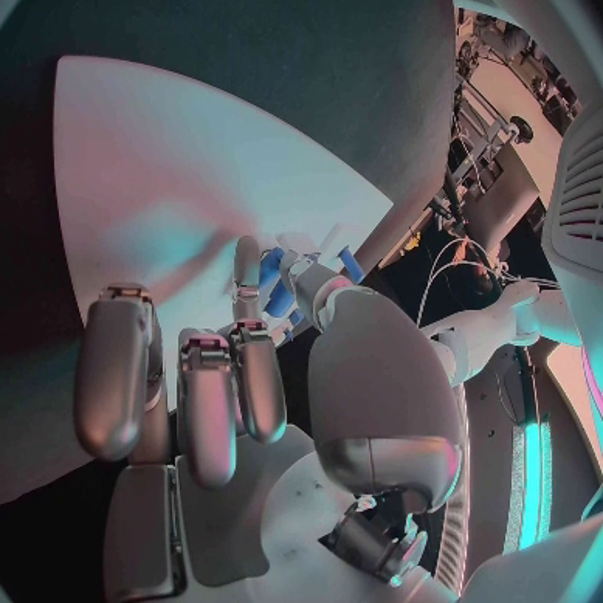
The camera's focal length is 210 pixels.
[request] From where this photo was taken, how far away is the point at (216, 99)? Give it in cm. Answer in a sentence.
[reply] Its depth is about 6.2 cm.
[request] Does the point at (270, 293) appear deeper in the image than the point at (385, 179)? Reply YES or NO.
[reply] NO
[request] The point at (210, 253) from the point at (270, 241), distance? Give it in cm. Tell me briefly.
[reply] Roughly 4.8 cm in a straight line.
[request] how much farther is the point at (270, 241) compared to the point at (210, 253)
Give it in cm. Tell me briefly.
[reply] Something like 3.1 cm.
